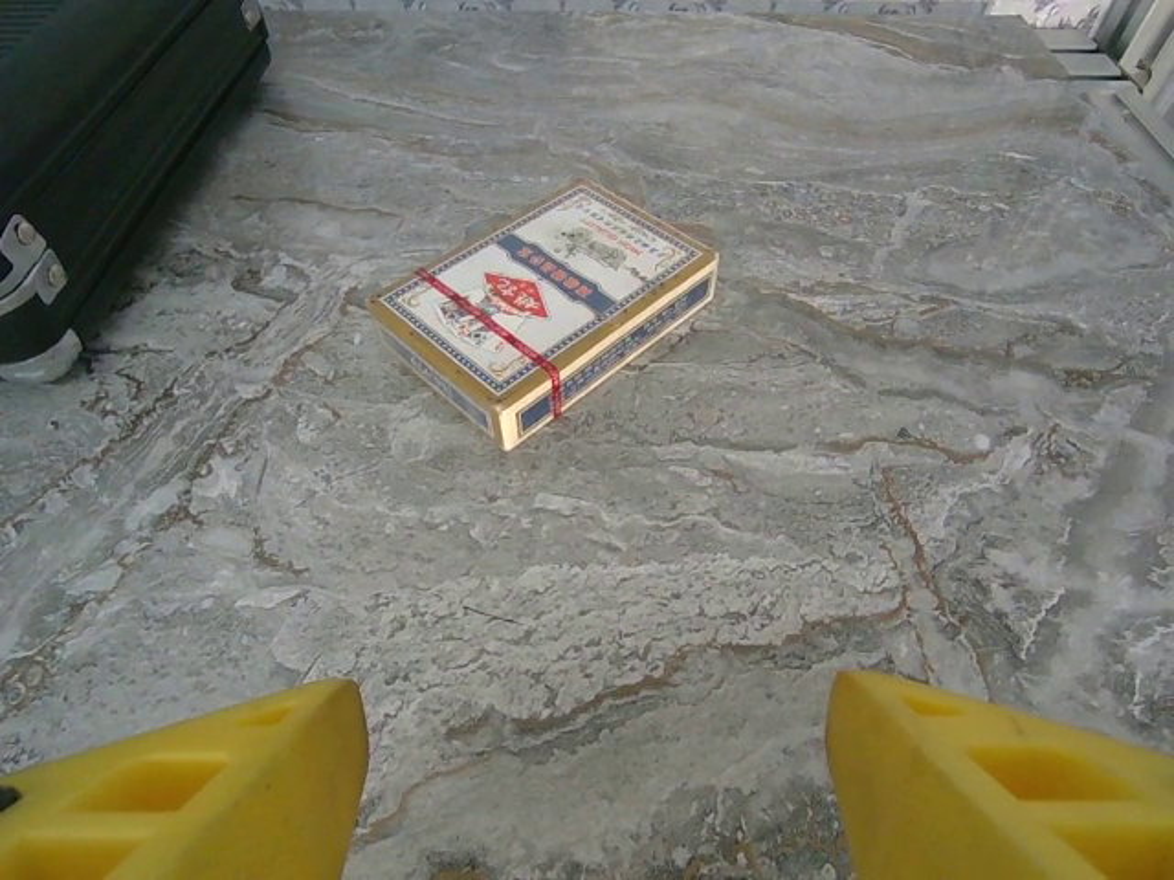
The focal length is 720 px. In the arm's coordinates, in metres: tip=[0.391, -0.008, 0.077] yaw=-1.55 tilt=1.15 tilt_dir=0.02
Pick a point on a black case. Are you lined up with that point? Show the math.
Black case: at (92, 129)
Where the gripper would land if lowered vertically: (597, 820)
Error right in the picture ≈ -0.142 m
Error up in the picture ≈ 0.170 m
Picture right, in the arm's axes = (cos(yaw), sin(yaw)) = (cos(-1.55), sin(-1.55)) = (0.021, -1.000)
Picture up, in the arm's axes = (-sin(yaw), cos(yaw)) = (1.000, 0.021)
Move = error right · picture right + error up · picture up = -0.142 · (0.021, -1.000) + 0.170 · (1.000, 0.021) = (0.167, 0.146) m
New position = tip + move = (0.391, -0.008) + (0.167, 0.146) = (0.558, 0.138) m
Length of the move = √(0.167² + 0.146²) = 0.222 m
Lined up (within 0.02 m)? 0.222 ≥ 0.02, so no
